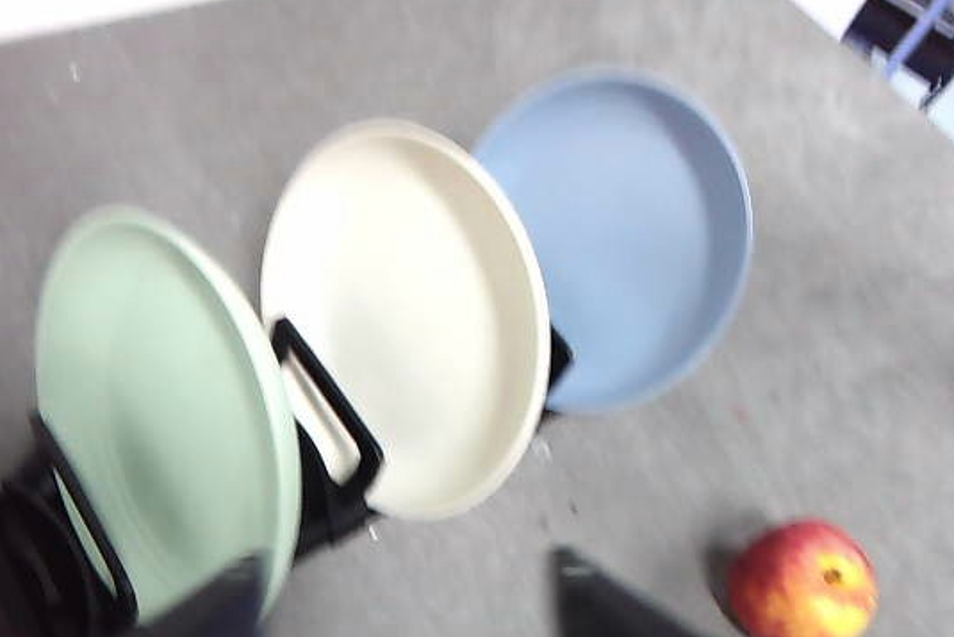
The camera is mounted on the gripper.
Which side should I shove the apple from, left or right, so it slides out of the frame across the more distant side edge?
Answer:
right
Does a rightward nudge carry the green plate at pixel (159, 388) away from the centre or toward the centre of the image?
Answer:
toward the centre
